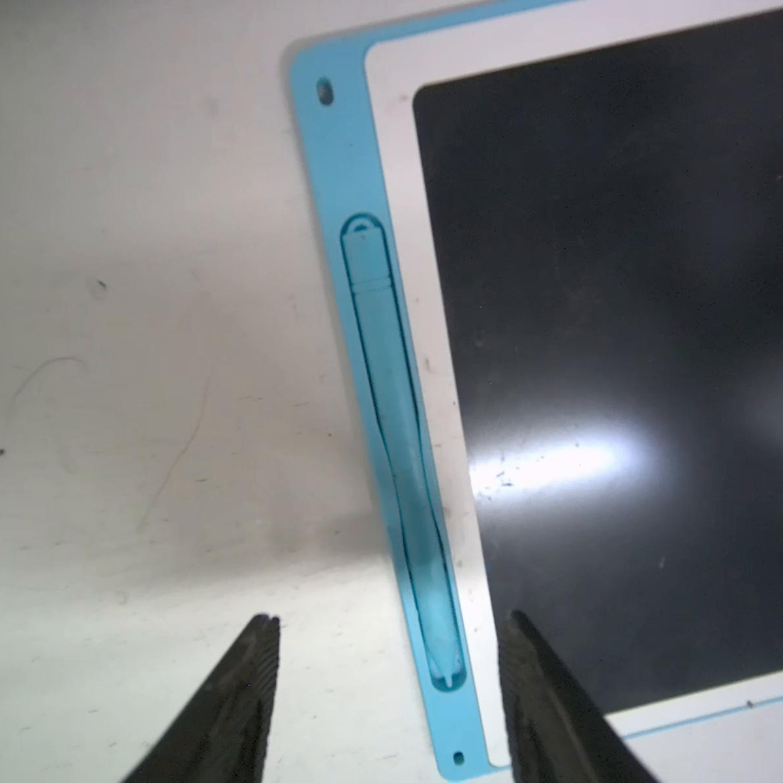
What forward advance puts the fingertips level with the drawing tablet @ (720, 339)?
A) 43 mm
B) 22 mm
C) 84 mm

A) 43 mm

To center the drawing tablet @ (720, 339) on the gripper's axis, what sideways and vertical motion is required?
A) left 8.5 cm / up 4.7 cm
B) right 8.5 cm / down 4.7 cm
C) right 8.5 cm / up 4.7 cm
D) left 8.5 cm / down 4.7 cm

C) right 8.5 cm / up 4.7 cm

